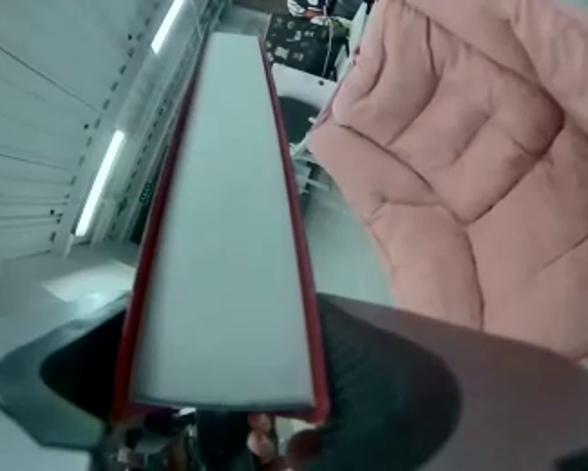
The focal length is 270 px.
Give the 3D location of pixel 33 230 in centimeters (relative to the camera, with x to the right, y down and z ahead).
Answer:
(-246.6, 12.8, 193.0)

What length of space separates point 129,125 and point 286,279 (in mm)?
3705

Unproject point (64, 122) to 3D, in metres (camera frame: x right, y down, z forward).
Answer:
(-2.044, -0.920, 1.729)

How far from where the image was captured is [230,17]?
3522mm

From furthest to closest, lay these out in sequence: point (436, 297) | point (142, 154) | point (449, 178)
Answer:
1. point (142, 154)
2. point (449, 178)
3. point (436, 297)

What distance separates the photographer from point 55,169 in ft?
6.205

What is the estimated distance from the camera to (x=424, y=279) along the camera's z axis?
0.577 meters

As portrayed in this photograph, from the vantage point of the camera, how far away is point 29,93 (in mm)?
1193

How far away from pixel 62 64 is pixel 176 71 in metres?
2.169

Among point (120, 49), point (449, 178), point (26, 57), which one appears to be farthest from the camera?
point (120, 49)

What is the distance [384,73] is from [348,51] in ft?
2.457

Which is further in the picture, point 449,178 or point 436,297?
point 449,178

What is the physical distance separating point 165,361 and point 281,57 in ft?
4.384

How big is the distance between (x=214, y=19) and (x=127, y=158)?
2827mm

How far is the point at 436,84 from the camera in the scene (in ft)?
1.855

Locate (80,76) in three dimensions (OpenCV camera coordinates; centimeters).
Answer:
(-187.1, -133.4, 163.9)

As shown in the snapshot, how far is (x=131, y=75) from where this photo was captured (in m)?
2.249

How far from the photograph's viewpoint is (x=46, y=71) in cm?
123.6

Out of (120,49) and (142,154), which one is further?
(142,154)

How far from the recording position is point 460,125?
22.92 inches

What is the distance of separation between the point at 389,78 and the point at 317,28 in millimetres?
702

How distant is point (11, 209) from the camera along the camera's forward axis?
5.016 ft

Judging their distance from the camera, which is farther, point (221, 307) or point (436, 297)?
point (436, 297)
